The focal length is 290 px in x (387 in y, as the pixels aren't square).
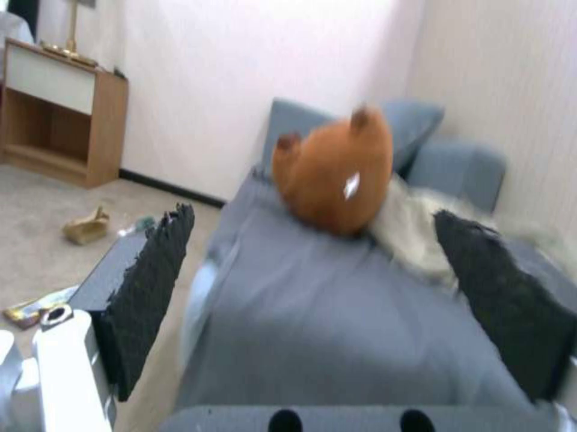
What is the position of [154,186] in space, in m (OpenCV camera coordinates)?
(-0.825, -0.141, 1.793)

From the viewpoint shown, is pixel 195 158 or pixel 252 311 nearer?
pixel 252 311

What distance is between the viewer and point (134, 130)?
1737mm

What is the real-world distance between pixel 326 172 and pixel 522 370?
54.7 centimetres

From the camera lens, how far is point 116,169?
1.71 metres

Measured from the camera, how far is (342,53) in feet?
5.70

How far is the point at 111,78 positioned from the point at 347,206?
1.45 metres

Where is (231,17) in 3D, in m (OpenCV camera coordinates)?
(-0.330, -0.863, 1.679)

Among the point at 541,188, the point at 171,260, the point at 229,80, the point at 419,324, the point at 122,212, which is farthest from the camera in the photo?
the point at 229,80

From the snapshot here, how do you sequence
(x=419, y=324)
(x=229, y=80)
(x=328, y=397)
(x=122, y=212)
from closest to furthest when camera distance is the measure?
(x=328, y=397) → (x=419, y=324) → (x=122, y=212) → (x=229, y=80)

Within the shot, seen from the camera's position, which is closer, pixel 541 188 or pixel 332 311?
pixel 332 311

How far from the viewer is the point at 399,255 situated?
2.107 feet

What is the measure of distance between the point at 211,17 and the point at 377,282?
1.62m

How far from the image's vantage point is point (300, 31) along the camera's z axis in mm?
1707

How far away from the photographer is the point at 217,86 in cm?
173.3

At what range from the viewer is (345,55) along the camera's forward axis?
1.74 meters

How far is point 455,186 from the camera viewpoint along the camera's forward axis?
3.190 feet

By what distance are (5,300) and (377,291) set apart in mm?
847

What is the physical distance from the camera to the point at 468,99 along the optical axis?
1197 millimetres

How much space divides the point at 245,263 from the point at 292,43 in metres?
1.56

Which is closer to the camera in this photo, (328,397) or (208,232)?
(328,397)

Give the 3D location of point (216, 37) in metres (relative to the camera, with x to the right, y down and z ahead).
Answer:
(-0.423, -0.782, 1.691)

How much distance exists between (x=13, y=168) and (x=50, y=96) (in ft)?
1.04
